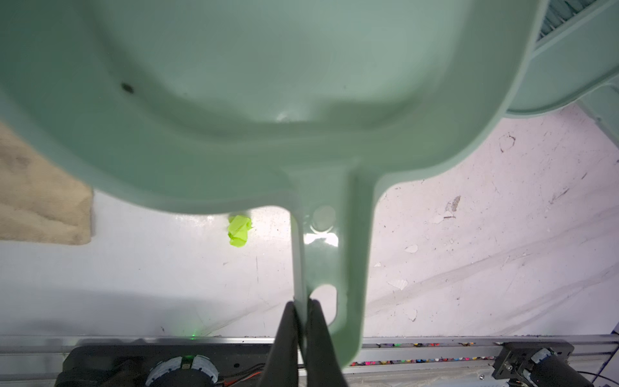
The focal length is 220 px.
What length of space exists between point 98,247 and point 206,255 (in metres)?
0.082

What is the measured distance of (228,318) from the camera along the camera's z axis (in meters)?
0.232

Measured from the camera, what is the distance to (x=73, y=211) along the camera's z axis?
0.525 ft

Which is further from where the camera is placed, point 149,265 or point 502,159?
point 502,159

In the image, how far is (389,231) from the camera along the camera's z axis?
243mm

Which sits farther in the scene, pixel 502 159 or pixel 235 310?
pixel 502 159

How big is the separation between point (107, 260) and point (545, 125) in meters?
0.468

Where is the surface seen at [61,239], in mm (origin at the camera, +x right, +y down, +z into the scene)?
(-180, 34, 162)

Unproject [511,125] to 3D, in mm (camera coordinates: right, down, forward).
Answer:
(231, -68, 242)

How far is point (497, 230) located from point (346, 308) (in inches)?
12.02

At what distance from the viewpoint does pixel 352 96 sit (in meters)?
0.087

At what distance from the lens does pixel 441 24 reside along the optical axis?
8.1cm

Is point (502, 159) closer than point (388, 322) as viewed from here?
Yes

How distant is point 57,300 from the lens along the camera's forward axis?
181 mm

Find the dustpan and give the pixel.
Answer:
(234, 100)

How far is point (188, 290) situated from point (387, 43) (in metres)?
0.234

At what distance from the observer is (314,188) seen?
0.073 m

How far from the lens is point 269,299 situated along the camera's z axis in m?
0.231
